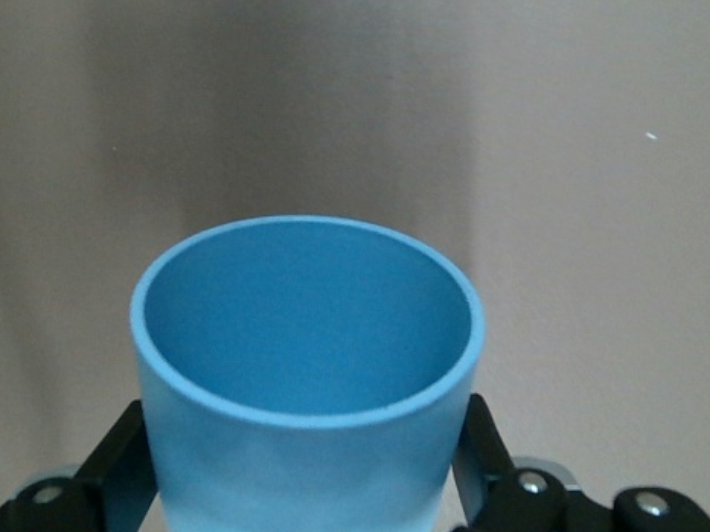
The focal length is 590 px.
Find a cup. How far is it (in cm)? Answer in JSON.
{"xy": [310, 343], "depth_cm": 17.7}
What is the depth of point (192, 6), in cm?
22.5
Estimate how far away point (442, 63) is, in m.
0.222
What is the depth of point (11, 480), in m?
0.223
